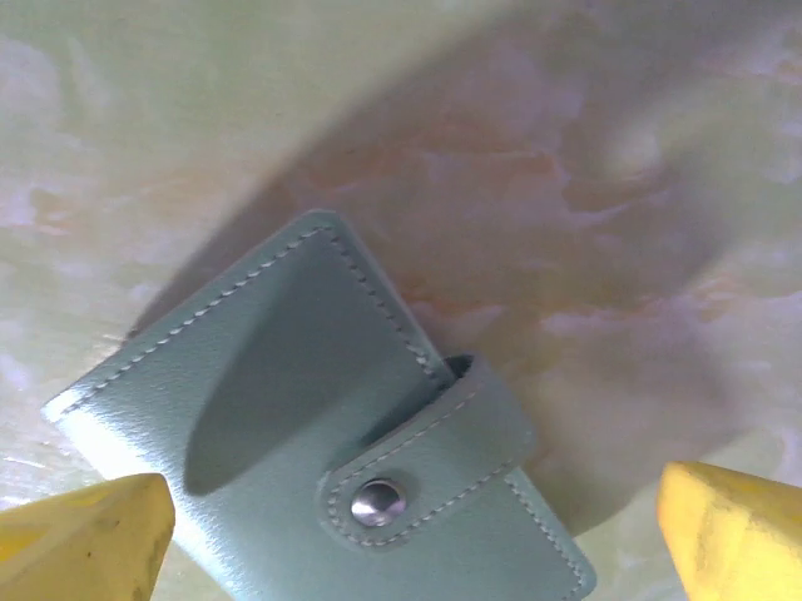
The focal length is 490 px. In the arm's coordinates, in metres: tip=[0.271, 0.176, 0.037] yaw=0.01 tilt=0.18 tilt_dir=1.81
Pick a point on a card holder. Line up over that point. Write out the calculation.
Card holder: at (315, 415)
Where the gripper would land: (414, 483)
Offset right in the picture ≈ -0.020 m
Offset up in the picture ≈ 0.014 m
Picture right, in the arm's axes = (cos(yaw), sin(yaw)) = (cos(0.01), sin(0.01)) = (1.000, 0.010)
Picture up, in the arm's axes = (-sin(yaw), cos(yaw)) = (-0.010, 1.000)
Move = offset right * picture right + offset up * picture up = -0.020 * (1.000, 0.010) + 0.014 * (-0.010, 1.000) = (-0.020, 0.014) m
New position = tip + move = (0.271, 0.176) + (-0.020, 0.014) = (0.251, 0.190) m
Length of the move = sqrt((-0.020)^2 + 0.014^2) = 0.024 m
Lined up to begin with (within 0.02 m)? 0.024 >= 0.02, so no
